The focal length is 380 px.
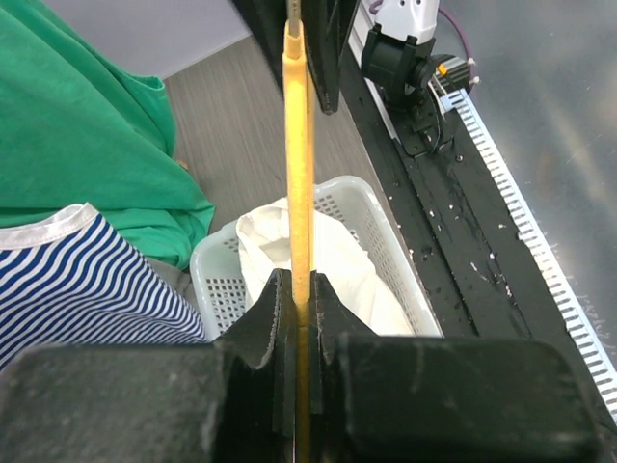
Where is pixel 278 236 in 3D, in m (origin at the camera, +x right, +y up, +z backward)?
(-0.040, -0.004, -0.491)

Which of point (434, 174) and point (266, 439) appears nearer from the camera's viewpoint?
point (266, 439)

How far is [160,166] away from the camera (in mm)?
512

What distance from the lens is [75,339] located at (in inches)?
14.06

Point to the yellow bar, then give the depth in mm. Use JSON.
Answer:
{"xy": [300, 174], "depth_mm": 99}

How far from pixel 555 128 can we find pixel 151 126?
1.846 feet

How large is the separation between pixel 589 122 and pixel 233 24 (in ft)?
1.970

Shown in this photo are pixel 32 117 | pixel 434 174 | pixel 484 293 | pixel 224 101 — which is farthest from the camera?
pixel 224 101

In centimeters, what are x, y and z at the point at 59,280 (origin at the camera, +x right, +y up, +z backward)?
(-19.4, -3.6, -29.0)

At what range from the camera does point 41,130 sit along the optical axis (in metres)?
0.409

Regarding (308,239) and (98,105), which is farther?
(98,105)

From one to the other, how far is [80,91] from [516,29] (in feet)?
1.978

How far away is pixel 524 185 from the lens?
52.0 centimetres

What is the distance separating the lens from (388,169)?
0.587 m

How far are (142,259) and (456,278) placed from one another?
0.397 meters

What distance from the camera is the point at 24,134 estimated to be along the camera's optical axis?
40.6 centimetres

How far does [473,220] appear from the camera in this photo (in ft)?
1.732

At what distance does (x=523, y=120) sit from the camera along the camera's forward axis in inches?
21.22
